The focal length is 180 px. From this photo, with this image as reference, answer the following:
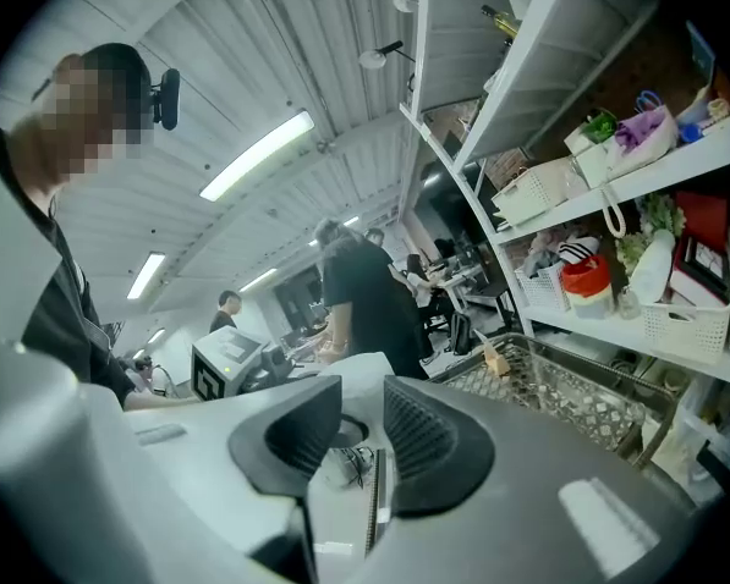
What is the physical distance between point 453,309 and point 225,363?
2289 millimetres

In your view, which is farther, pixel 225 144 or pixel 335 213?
pixel 335 213

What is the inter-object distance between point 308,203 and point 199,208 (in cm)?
172.0

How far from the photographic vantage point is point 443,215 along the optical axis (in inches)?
61.66

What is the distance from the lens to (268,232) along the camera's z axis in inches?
124.09

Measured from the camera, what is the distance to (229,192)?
1.786 meters

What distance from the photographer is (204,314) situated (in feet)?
11.117

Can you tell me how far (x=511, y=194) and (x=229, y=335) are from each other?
2.870 ft

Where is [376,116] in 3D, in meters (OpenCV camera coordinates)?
(0.139, -2.137, 1.722)

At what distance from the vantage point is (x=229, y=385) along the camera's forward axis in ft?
0.446

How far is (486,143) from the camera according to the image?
1.938 feet

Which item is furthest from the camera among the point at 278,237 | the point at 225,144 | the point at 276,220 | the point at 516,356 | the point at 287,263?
the point at 287,263

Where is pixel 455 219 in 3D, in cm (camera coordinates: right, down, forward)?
(77.3, -61.6, 141.7)

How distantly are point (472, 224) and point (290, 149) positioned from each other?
2.070 metres

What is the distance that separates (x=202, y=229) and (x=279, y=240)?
1.699 metres

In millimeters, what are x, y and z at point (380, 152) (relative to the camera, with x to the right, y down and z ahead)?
(251, -2173, 2437)

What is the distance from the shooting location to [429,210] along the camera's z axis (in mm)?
1730

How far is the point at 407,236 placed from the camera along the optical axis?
425.8 centimetres

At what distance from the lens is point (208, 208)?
1790mm

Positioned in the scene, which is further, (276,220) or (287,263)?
(287,263)

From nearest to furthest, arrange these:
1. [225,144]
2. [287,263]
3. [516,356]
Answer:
[516,356] < [225,144] < [287,263]

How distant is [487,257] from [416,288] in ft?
3.166

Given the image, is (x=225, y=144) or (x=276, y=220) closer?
(x=225, y=144)
